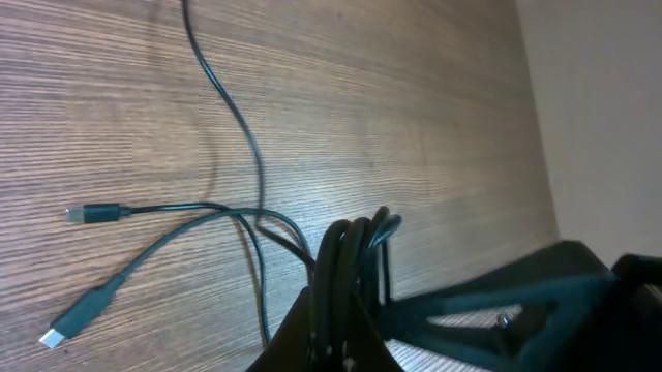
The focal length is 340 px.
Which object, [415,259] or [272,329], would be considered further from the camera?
[415,259]

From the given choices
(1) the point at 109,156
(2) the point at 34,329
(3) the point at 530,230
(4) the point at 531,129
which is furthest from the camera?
(4) the point at 531,129

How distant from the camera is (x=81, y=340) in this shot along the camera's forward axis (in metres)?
0.165

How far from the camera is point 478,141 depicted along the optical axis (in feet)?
1.628

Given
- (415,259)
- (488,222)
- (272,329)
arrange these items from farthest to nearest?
(488,222) → (415,259) → (272,329)

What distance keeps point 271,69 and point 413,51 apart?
218mm

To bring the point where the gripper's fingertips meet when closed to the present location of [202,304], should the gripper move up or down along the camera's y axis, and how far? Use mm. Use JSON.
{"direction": "down", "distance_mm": 39}

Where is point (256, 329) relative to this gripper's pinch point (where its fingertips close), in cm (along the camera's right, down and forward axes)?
(-5.1, 6.3, 13.2)

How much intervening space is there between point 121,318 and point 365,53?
306 mm

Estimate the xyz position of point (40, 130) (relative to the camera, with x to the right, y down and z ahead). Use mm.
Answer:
(-145, -28, 165)

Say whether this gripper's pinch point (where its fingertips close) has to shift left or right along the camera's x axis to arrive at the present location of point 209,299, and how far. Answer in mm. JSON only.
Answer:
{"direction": "left", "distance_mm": 76}

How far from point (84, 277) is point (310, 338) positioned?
0.160 m

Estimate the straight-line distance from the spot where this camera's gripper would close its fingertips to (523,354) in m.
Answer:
0.093

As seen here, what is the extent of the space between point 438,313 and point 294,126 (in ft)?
0.631

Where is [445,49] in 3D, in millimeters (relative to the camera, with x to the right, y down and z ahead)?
(158, -192, 465)

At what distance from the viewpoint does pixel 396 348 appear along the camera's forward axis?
32.0 centimetres

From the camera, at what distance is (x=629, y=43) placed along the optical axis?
0.597 metres

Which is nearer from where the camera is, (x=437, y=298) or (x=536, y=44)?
(x=437, y=298)

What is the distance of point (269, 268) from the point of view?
0.788ft

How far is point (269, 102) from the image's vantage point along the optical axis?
0.847 ft

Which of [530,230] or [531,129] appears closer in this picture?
[530,230]

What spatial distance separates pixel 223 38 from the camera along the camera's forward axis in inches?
9.42

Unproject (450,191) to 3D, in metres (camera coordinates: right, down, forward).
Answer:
(0.150, 0.006, 0.424)

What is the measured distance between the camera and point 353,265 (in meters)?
0.092

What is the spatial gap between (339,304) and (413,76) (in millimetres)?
372

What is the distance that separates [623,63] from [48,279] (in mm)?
848

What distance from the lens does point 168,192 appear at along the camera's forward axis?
0.661 ft
